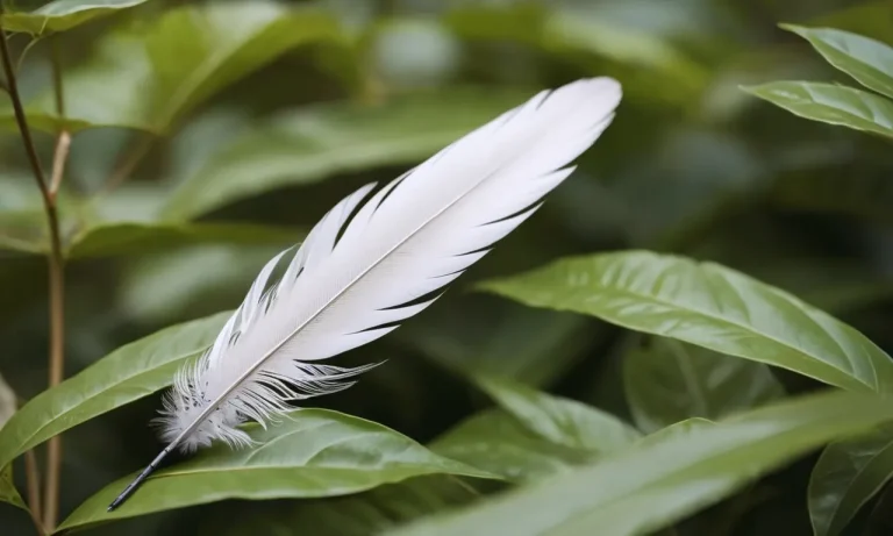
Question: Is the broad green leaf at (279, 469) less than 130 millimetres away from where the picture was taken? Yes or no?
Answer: No.

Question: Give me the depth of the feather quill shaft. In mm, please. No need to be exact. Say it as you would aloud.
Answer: Two hundred forty-three millimetres.

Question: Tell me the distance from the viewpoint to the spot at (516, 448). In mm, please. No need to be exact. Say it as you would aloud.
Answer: Two hundred sixty-three millimetres.

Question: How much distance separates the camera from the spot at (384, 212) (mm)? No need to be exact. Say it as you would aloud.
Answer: Two hundred forty-three millimetres.

